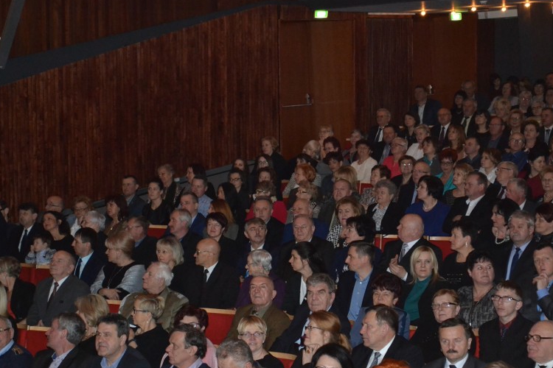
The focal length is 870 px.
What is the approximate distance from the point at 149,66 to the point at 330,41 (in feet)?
11.5

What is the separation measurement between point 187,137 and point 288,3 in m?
2.57

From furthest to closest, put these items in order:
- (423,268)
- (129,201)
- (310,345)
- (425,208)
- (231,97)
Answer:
(231,97), (129,201), (425,208), (423,268), (310,345)

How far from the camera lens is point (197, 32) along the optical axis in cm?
1051

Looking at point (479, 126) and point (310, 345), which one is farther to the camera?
point (479, 126)

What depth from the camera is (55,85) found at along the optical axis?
8.84 meters

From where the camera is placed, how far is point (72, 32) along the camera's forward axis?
899 centimetres

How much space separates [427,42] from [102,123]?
22.4 ft

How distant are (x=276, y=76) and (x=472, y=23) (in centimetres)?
454

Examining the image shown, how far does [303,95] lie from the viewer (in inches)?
485

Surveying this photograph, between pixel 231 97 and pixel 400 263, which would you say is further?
pixel 231 97

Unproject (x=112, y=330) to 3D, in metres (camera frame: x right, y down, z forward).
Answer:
(-0.89, 0.80, 4.75)

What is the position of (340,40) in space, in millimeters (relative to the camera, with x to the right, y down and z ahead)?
(915, -2058, 12504)

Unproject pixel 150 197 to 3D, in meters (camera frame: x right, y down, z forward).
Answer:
(-1.24, 0.13, 8.56)

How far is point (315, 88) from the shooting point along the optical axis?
12.5m

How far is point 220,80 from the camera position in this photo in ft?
35.7

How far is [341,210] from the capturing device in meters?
6.83

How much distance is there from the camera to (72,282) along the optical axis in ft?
20.3

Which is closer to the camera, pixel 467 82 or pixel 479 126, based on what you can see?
pixel 479 126

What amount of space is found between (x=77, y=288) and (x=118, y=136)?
3.65 metres

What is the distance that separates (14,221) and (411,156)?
401 cm

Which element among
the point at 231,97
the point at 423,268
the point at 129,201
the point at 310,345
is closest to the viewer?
the point at 310,345

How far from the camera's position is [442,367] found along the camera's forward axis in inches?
177
